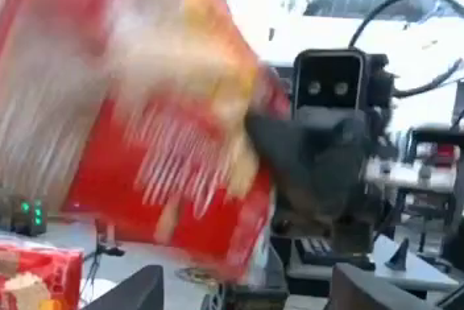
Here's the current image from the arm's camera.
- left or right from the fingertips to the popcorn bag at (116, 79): Left
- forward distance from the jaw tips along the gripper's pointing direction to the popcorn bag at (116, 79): 62 mm
